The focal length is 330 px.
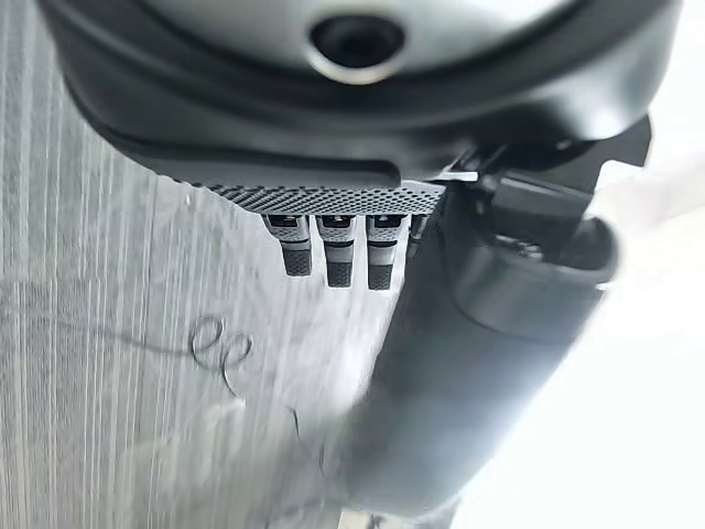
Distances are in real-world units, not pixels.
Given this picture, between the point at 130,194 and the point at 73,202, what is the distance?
92mm

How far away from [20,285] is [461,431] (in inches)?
28.50

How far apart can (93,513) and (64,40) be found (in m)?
1.05

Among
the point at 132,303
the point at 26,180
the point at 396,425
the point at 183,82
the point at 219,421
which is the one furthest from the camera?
the point at 219,421

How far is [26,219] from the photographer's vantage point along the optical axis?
505 millimetres

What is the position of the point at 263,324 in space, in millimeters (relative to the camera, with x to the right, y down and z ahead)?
(-329, 148, 1056)

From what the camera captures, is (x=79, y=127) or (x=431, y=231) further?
(x=79, y=127)

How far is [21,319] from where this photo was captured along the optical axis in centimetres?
53.1

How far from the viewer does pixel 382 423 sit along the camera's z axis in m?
0.07

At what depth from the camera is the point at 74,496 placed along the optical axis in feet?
2.23

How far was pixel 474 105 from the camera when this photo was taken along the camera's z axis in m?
0.05

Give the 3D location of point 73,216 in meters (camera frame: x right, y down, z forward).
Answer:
(-0.494, -0.103, 0.558)

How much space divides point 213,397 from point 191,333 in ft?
0.79

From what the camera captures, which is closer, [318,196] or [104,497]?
[318,196]

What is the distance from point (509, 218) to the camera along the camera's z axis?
0.178ft

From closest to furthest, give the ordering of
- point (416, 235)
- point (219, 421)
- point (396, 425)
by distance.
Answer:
point (396, 425), point (416, 235), point (219, 421)

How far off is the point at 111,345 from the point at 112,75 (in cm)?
80.6

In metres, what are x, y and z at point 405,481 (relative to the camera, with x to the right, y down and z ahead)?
(0.009, 0.047, 0.076)

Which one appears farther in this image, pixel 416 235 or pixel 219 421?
pixel 219 421

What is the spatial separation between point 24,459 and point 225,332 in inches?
17.49

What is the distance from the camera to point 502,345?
0.06 m

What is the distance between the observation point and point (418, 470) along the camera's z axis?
74 mm

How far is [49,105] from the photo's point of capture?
0.49 meters
